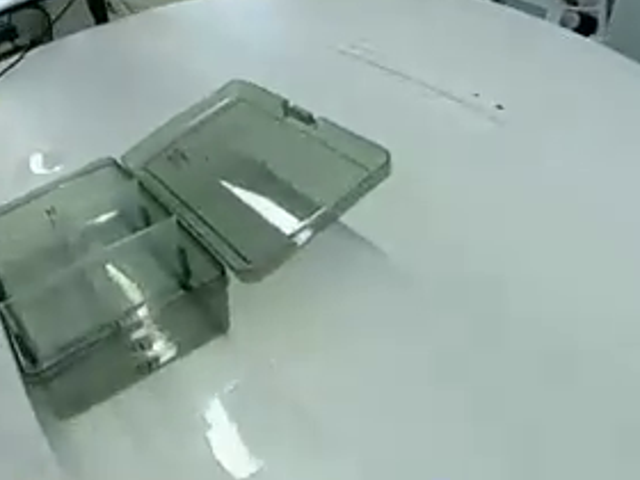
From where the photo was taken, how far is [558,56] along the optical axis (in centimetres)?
73.9

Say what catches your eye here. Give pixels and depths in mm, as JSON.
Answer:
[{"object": "open lid", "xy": [259, 170], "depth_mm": 314}]

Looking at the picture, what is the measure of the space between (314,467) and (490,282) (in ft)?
0.571

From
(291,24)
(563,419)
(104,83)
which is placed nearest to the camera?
(563,419)

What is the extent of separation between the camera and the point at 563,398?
0.808 ft

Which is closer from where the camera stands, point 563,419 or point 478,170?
point 563,419

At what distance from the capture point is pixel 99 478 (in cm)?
19.6

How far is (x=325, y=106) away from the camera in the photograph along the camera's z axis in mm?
503

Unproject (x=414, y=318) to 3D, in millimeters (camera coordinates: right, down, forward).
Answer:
(59, 46, 288)

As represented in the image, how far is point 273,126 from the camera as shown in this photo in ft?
1.110

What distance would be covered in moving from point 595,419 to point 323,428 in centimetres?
16.3

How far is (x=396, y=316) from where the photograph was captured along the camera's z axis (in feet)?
0.945

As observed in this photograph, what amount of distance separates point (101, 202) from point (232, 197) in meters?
0.114

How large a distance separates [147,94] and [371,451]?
475 mm

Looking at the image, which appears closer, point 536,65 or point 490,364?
point 490,364

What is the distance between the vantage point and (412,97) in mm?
532

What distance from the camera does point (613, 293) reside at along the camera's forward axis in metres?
0.312

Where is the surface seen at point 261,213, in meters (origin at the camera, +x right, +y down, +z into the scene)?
(-0.034, -0.016, 0.287)
